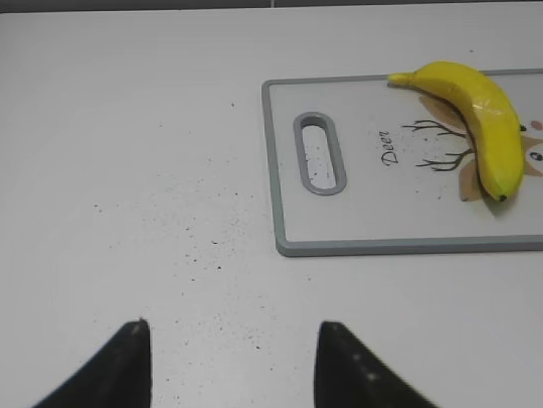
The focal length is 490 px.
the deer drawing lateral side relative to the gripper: right
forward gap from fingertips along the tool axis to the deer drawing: 15.2 inches
